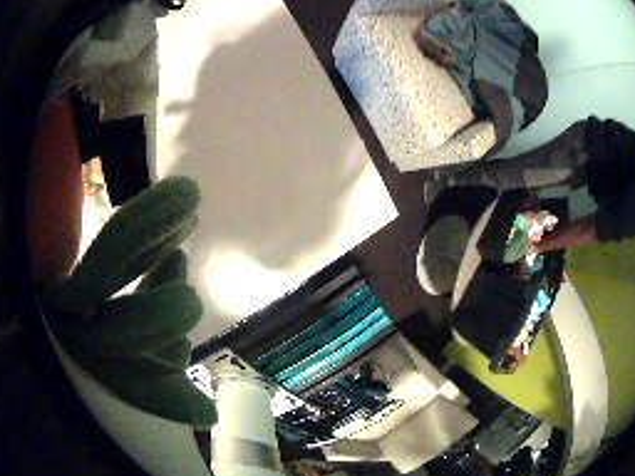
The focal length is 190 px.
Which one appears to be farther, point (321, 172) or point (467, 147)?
point (467, 147)

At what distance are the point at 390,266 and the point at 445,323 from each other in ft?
3.055

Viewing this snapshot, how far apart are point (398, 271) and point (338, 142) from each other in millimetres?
1140

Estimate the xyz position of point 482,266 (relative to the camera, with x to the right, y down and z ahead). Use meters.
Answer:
(0.732, 0.161, 0.638)

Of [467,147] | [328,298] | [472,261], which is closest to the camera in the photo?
[328,298]

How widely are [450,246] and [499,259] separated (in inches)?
27.48

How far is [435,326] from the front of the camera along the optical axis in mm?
1354

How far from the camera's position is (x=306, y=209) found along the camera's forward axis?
21.1 centimetres

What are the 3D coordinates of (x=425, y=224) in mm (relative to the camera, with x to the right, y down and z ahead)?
(729, -79, 1129)

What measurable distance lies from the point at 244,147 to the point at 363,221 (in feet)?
0.533

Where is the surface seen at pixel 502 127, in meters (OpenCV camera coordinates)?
(0.702, -0.419, 0.406)

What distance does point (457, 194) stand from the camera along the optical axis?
114.4 cm

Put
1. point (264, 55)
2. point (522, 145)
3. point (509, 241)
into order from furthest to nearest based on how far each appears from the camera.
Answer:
point (522, 145)
point (509, 241)
point (264, 55)

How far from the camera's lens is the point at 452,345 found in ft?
4.752

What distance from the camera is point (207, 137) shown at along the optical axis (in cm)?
17.7

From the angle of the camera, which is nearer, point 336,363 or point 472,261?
point 336,363

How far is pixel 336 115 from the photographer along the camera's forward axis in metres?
0.193

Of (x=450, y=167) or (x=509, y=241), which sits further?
(x=450, y=167)

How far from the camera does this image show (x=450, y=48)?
1.250 ft

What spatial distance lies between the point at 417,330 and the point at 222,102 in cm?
174.2

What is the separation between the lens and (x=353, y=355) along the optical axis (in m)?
0.314

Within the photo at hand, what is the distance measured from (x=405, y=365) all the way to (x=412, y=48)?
60.08 inches

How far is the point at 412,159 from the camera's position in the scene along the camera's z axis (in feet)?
2.516
